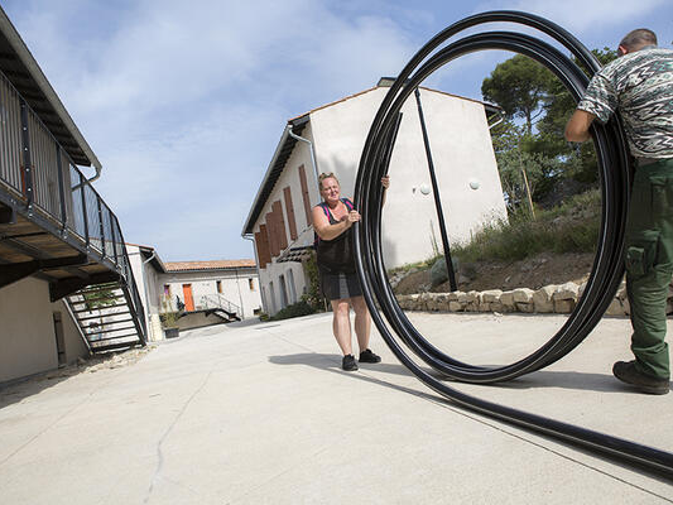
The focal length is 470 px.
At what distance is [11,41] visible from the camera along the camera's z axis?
560 centimetres

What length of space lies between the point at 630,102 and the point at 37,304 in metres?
9.44

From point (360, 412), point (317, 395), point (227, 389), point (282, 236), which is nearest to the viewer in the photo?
point (360, 412)

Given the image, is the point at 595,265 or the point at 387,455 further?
the point at 595,265

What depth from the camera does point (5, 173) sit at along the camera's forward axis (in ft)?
16.1

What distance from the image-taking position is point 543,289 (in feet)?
15.4

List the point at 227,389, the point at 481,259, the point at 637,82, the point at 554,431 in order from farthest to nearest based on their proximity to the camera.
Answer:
the point at 481,259 > the point at 227,389 > the point at 637,82 > the point at 554,431

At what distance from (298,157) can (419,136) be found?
3986 mm

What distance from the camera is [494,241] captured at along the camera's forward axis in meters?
7.55

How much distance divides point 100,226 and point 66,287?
6.95 ft

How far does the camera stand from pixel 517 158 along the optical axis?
65.8ft

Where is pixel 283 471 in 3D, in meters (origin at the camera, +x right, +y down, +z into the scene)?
(-0.19, 0.77, 1.66)

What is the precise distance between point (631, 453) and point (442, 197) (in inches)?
554

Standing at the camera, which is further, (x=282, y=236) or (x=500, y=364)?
(x=282, y=236)

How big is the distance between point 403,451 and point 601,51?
102 feet

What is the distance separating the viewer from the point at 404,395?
2.53 meters

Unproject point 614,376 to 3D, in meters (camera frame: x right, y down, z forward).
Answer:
(1.34, 0.60, 2.29)

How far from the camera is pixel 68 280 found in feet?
30.4

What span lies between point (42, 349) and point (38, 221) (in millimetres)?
4851

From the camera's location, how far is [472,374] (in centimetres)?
252

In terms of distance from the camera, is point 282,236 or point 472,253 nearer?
point 472,253

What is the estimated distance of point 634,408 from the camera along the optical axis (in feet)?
5.83

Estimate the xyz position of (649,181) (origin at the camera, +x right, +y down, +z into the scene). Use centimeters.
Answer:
(124, -28, 188)
